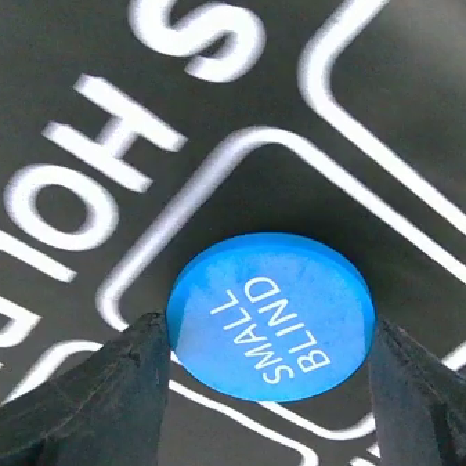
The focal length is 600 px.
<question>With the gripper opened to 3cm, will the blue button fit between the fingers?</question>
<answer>No</answer>
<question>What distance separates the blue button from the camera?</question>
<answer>13.5cm</answer>
